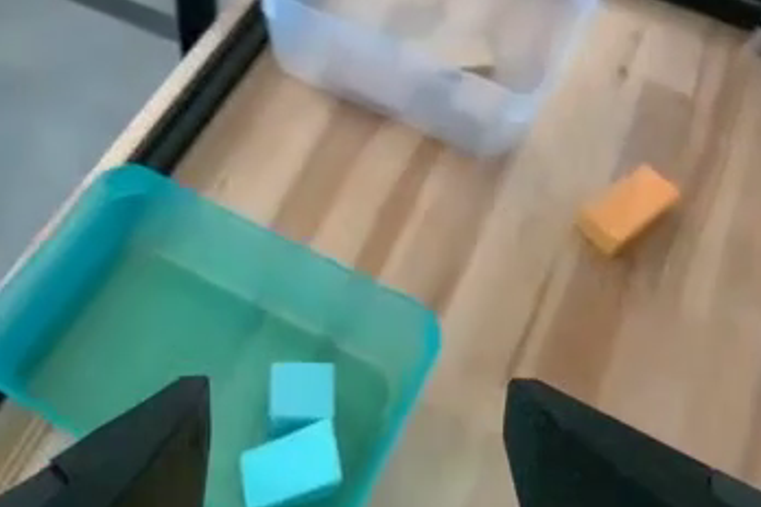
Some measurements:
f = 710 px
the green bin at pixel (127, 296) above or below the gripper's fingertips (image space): Above.
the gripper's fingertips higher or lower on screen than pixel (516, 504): Higher.
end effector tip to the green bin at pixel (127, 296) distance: 30 centimeters.
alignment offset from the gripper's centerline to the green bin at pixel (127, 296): 11 centimeters to the left / 8 centimeters down.
